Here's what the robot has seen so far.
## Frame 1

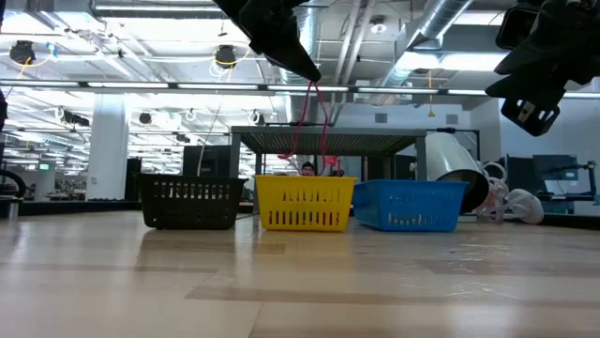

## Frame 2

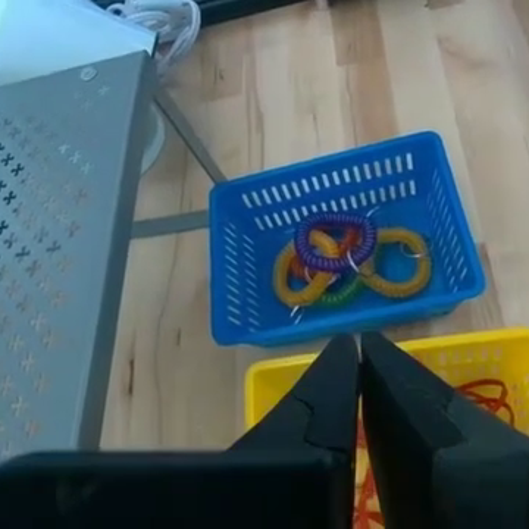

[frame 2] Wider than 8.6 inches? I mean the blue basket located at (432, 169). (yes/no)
No
